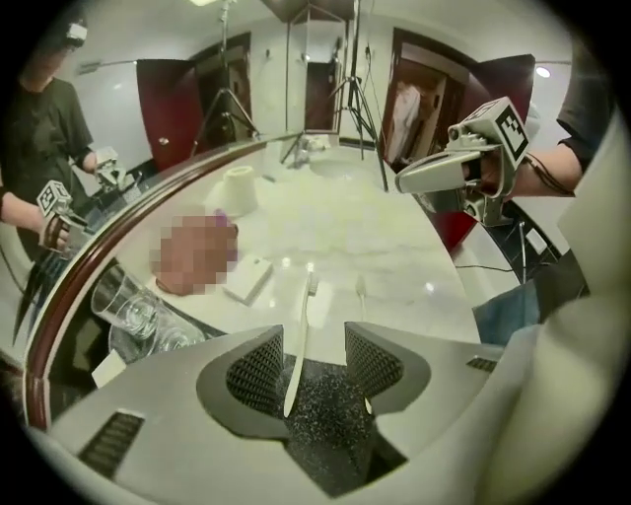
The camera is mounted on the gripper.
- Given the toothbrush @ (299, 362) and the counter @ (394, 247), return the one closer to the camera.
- The toothbrush.
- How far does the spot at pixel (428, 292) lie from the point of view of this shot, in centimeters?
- 21.8 centimeters.
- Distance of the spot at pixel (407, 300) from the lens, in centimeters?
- 21.0 centimeters.
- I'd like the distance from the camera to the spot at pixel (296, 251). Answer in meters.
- 0.278 meters.
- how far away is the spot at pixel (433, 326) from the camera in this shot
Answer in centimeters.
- 17.6 centimeters.
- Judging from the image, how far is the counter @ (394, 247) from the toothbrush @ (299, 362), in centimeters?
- 27.8 centimeters.
